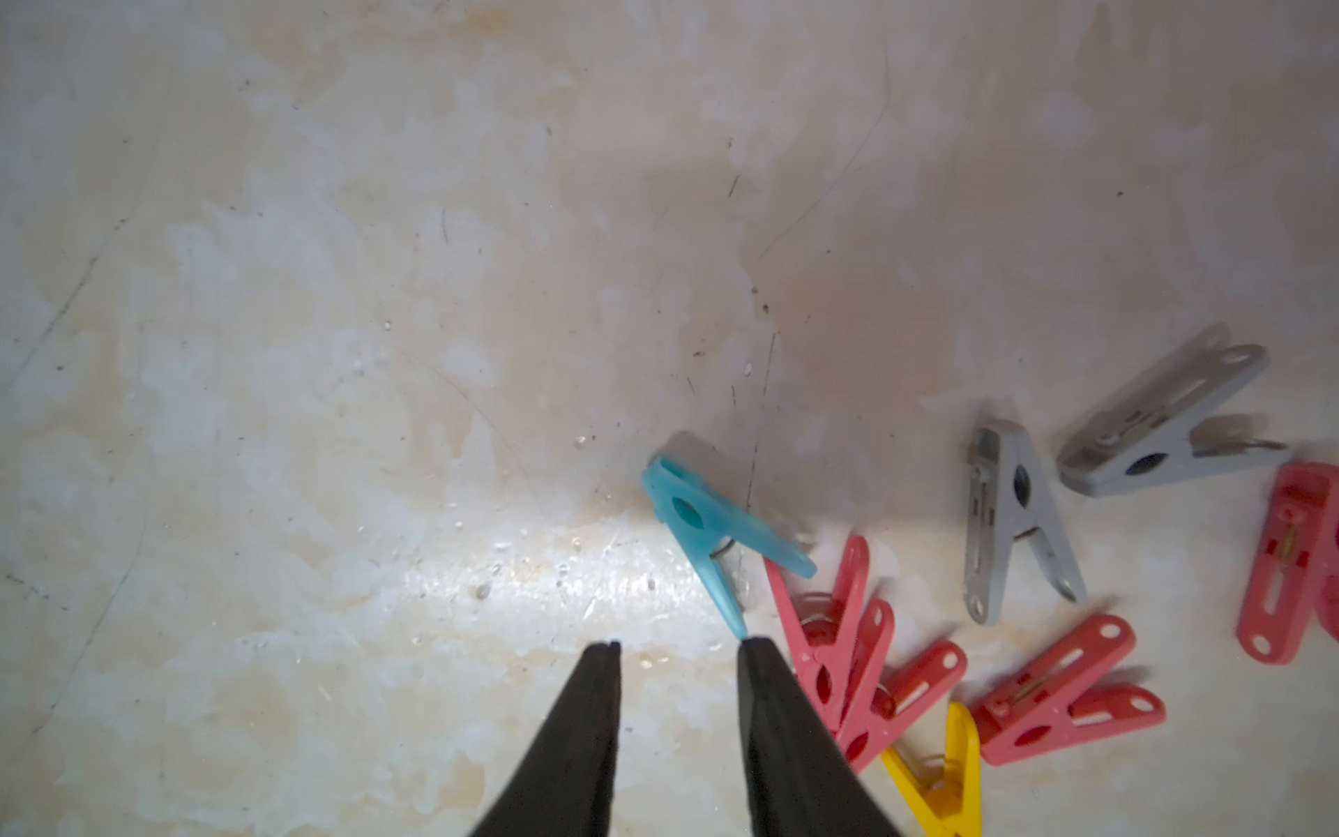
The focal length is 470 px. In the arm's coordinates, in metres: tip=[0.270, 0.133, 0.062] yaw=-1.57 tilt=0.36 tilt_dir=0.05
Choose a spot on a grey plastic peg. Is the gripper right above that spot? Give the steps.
Grey plastic peg: pixel (1137, 448)
Spot straight below the gripper: (692, 581)
Gap right in the image ≈ 0.124 m
Gap up in the image ≈ 0.039 m
Image right, in the arm's axes = (cos(yaw), sin(yaw)) = (cos(-1.57), sin(-1.57)) = (0.001, -1.000)
Image up, in the arm's axes = (-sin(yaw), cos(yaw)) = (1.000, 0.001)
Move = gap right · image right + gap up · image up = 0.124 · (0.001, -1.000) + 0.039 · (1.000, 0.001) = (0.039, -0.124) m
New position = tip + move = (0.270, 0.133) + (0.039, -0.124) = (0.309, 0.009) m
Distance to move = √(0.039² + (-0.124)²) = 0.130 m
Lined up (within 0.02 m)? 0.130 ≥ 0.02, so no
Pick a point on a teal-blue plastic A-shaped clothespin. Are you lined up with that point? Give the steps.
Teal-blue plastic A-shaped clothespin: pixel (699, 515)
Spot straight below the gripper: (692, 581)
Gap right in the image ≈ 0.002 m
Gap up in the image ≈ 0.019 m
Image right, in the arm's axes = (cos(yaw), sin(yaw)) = (cos(-1.57), sin(-1.57)) = (0.001, -1.000)
Image up, in the arm's axes = (-sin(yaw), cos(yaw)) = (1.000, 0.001)
Move = gap right · image right + gap up · image up = 0.002 · (0.001, -1.000) + 0.019 · (1.000, 0.001) = (0.019, -0.002) m
New position = tip + move = (0.270, 0.133) + (0.019, -0.002) = (0.289, 0.131) m
Distance to move = √(0.019² + (-0.002)²) = 0.019 m
Lined up (within 0.02 m)? 0.019 < 0.02, so yes
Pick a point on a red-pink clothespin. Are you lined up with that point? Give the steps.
Red-pink clothespin: pixel (1043, 713)
Spot straight below the gripper: (692, 581)
Gap right in the image ≈ 0.107 m
Gap up in the image ≈ -0.038 m
Image right, in the arm's axes = (cos(yaw), sin(yaw)) = (cos(-1.57), sin(-1.57)) = (0.001, -1.000)
Image up, in the arm's axes = (-sin(yaw), cos(yaw)) = (1.000, 0.001)
Move = gap right · image right + gap up · image up = 0.107 · (0.001, -1.000) + (-0.038) · (1.000, 0.001) = (-0.038, -0.107) m
New position = tip + move = (0.270, 0.133) + (-0.038, -0.107) = (0.232, 0.026) m
Distance to move = √((-0.038)² + (-0.107)²) = 0.114 m
Lined up (within 0.02 m)? 0.114 ≥ 0.02, so no
